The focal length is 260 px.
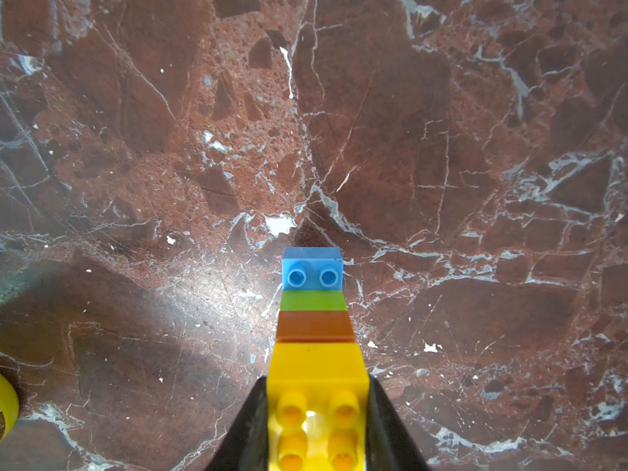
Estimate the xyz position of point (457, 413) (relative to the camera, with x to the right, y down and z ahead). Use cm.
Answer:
(13.1, 15.1, 23.8)

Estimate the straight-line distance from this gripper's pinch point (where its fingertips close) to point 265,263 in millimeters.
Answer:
112

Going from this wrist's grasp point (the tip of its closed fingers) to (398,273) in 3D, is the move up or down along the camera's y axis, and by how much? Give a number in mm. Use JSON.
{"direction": "up", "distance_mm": 24}

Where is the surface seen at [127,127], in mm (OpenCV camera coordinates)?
(-118, -64, 169)

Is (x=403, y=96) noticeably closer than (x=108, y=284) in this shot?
Yes

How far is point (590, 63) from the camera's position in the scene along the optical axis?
169mm

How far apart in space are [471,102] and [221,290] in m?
0.21

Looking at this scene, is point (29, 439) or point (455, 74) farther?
point (29, 439)

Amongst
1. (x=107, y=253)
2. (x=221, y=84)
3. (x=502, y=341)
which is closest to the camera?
(x=221, y=84)

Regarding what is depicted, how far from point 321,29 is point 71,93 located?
157 millimetres

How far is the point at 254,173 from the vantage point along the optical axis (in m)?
0.18

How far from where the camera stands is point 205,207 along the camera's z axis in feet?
0.60

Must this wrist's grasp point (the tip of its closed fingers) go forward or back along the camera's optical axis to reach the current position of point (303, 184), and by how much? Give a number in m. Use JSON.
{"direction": "forward", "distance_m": 0.087}

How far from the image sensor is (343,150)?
177 mm

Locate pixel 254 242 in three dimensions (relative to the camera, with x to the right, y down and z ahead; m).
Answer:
(-0.043, 0.005, 0.191)

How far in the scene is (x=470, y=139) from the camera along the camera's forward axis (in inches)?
7.01

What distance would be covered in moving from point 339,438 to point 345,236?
126mm

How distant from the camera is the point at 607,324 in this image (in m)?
0.22

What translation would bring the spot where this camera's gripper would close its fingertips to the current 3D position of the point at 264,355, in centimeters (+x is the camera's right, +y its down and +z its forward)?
(-4.2, 4.0, 12.1)

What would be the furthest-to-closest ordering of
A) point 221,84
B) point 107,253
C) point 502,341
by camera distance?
point 502,341 > point 107,253 > point 221,84

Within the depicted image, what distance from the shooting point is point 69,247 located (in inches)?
7.38

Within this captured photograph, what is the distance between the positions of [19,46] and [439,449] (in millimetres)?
423

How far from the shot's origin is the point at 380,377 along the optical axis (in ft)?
0.74

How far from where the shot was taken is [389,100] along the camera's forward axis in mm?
171

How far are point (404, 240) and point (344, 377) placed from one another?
132 mm

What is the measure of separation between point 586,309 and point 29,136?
0.42m

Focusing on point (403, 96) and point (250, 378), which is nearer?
point (403, 96)
